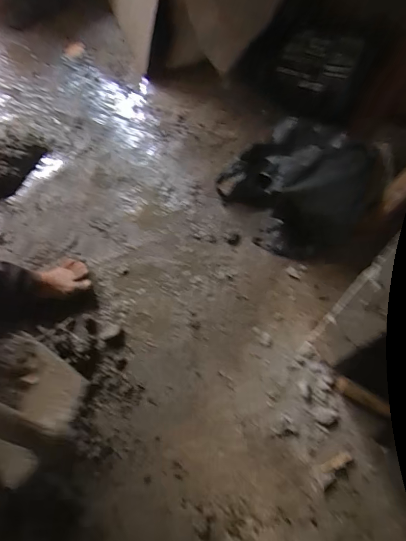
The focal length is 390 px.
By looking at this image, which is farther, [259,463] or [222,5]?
[222,5]

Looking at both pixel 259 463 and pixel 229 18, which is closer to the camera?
pixel 259 463

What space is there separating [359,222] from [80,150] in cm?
79.4

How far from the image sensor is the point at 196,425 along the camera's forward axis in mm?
812

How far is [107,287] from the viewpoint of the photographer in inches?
37.60

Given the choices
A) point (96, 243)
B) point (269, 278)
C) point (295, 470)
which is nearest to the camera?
point (295, 470)

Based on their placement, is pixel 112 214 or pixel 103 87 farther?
pixel 103 87

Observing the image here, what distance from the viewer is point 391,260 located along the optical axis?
421 millimetres

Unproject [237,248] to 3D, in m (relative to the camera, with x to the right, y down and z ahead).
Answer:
(0.083, -0.053, 0.934)

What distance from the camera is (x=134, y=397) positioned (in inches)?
33.21

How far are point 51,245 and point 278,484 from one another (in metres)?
0.773

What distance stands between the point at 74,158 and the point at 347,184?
75.6 centimetres

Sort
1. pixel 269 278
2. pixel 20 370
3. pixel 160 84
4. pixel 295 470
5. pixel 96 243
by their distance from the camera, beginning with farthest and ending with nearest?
pixel 160 84 → pixel 96 243 → pixel 269 278 → pixel 295 470 → pixel 20 370

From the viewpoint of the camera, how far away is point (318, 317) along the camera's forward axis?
840 millimetres

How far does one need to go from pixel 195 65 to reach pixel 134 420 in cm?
95.1

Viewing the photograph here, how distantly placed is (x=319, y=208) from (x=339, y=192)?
52 mm

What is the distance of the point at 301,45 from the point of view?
925 mm

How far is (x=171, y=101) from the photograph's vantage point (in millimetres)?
1121

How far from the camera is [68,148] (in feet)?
3.706

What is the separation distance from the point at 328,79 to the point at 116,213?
61.7 cm

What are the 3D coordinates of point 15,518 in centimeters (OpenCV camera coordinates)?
(-36.0, 47.7, 74.3)

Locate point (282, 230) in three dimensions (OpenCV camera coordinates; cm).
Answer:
(18.6, -9.3, 90.4)

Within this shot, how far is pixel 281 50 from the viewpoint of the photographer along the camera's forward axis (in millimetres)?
963
